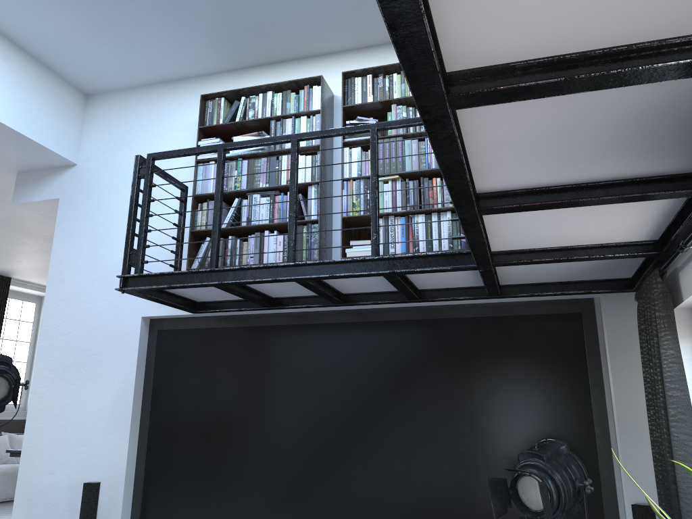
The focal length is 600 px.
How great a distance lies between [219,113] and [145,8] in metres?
0.92

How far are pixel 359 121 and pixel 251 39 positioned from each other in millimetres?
1198

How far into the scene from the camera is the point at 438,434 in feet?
13.0

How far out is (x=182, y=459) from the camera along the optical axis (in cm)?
444

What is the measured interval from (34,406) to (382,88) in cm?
371

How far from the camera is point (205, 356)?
15.1ft

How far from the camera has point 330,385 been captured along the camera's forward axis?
427 cm

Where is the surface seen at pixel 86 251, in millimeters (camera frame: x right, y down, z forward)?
(-2204, 132, 5080)

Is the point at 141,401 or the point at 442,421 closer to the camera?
the point at 442,421

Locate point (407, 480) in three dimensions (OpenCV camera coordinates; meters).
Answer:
(0.41, 1.61, 3.94)

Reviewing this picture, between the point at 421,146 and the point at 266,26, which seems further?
the point at 266,26

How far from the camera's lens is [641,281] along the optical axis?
346 cm

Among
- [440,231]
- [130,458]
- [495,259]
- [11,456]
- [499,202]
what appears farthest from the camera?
[11,456]

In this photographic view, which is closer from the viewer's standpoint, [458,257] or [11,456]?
[458,257]

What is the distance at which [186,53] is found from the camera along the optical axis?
493 centimetres

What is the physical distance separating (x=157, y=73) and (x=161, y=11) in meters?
0.88

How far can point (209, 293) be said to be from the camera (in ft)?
13.9

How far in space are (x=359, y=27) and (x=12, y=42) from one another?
2768 mm

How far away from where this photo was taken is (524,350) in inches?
156

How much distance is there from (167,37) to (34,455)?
3436 mm

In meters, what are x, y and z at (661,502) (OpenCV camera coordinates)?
(1.65, 1.40, 3.14)

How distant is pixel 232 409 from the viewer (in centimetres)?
443

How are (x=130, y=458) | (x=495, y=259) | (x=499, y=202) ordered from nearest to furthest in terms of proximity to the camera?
(x=499, y=202) → (x=495, y=259) → (x=130, y=458)
